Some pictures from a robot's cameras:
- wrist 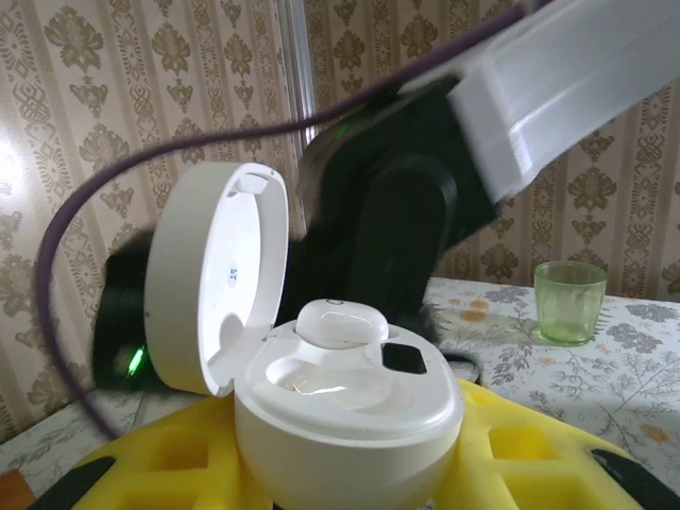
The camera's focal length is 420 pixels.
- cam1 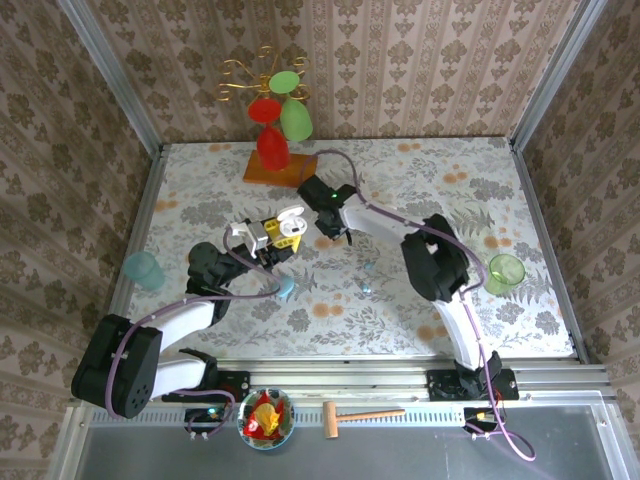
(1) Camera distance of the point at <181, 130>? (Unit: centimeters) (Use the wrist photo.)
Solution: 64.7 cm.
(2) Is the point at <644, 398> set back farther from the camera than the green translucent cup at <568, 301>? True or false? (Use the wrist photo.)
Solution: False.
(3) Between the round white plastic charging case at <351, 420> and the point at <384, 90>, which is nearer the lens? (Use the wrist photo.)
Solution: The round white plastic charging case at <351, 420>.
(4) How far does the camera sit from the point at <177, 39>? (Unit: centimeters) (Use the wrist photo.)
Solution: 63.0 cm.
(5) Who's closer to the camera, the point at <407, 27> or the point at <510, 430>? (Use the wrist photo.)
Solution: The point at <510, 430>.
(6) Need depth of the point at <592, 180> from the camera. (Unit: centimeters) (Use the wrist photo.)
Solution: 65.6 cm.
